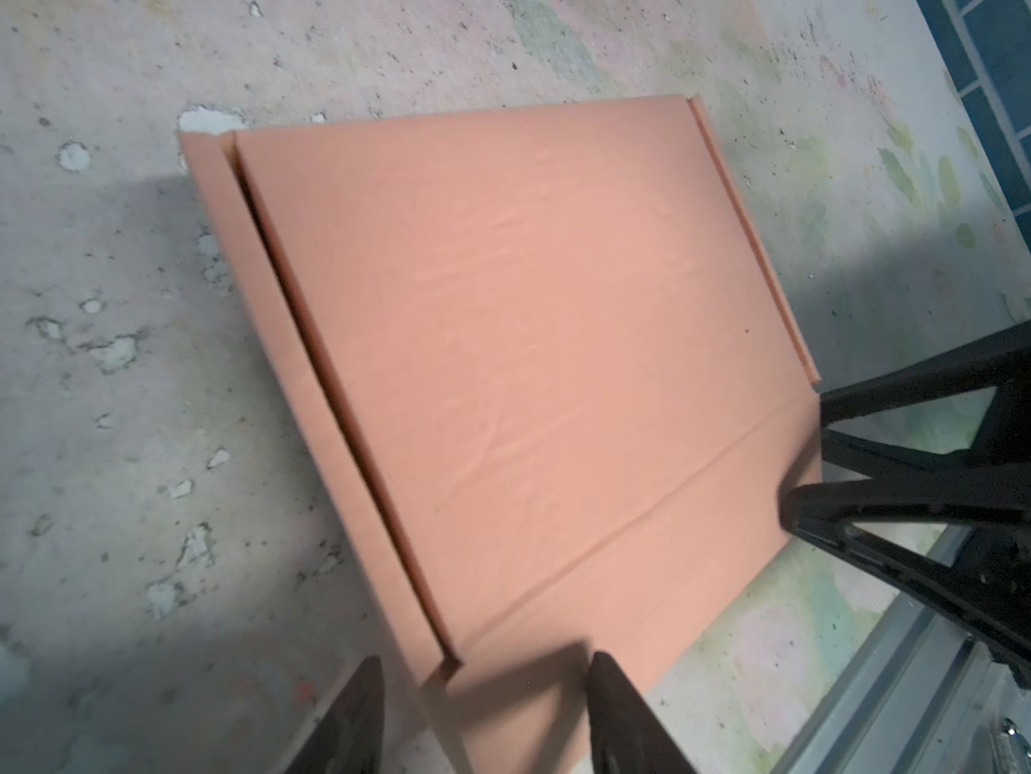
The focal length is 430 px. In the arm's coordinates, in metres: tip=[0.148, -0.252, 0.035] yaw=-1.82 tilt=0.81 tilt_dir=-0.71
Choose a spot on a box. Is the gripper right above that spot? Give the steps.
Box: at (517, 336)
Spot straight below the gripper: (478, 674)
Gap right in the image ≈ 0.004 m
Gap up in the image ≈ 0.068 m
Image right, in the arm's axes = (cos(yaw), sin(yaw)) = (cos(-1.82), sin(-1.82)) = (-0.247, -0.969)
Image up, in the arm's axes = (-sin(yaw), cos(yaw)) = (0.969, -0.247)
Move = gap right × image right + gap up × image up = 0.004 × (-0.247, -0.969) + 0.068 × (0.969, -0.247) = (0.065, -0.021) m
Goal = tip + move = (0.148, -0.252) + (0.065, -0.021) = (0.213, -0.273) m
Length of the move = √(0.065² + (-0.021)²) = 0.068 m
Lined up (within 0.02 m)? 0.068 ≥ 0.02, so no
